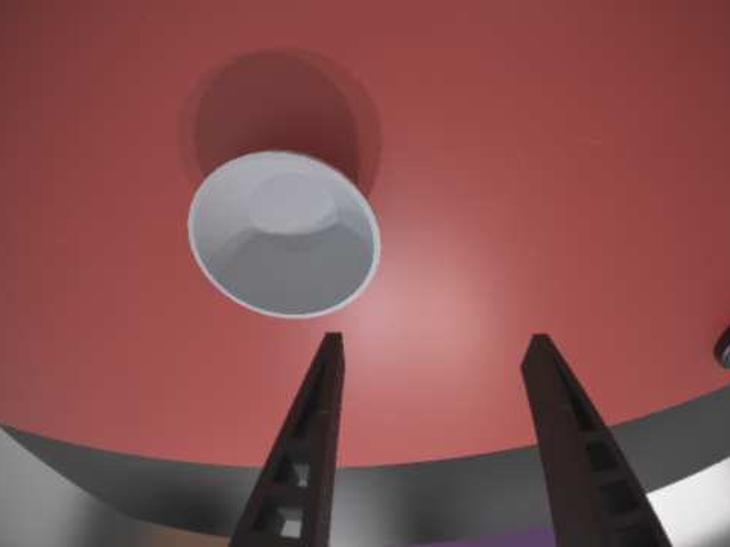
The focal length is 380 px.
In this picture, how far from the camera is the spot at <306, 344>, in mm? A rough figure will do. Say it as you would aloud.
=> two hundred seventy millimetres
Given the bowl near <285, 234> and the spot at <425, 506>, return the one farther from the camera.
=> the spot at <425, 506>
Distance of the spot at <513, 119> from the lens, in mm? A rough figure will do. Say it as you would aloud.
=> one hundred sixty-five millimetres
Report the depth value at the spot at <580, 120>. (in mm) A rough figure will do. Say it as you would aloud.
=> one hundred sixty-one millimetres
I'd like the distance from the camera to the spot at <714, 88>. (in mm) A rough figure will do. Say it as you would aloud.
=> one hundred thirty-three millimetres
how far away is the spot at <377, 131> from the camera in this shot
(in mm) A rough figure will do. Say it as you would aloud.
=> one hundred seventy-three millimetres
